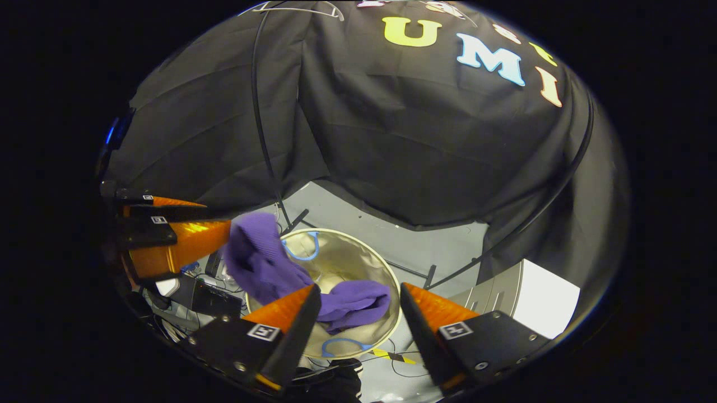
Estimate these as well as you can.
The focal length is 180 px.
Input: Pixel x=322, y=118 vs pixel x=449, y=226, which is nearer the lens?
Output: Pixel x=322, y=118, I think.
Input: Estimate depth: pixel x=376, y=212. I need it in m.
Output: It's 1.093 meters away.
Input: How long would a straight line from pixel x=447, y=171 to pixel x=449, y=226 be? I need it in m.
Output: Estimated: 0.448 meters.
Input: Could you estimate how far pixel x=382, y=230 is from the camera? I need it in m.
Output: Around 1.032 meters.
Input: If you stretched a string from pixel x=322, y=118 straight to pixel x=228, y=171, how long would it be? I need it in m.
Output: Close to 0.552 meters.
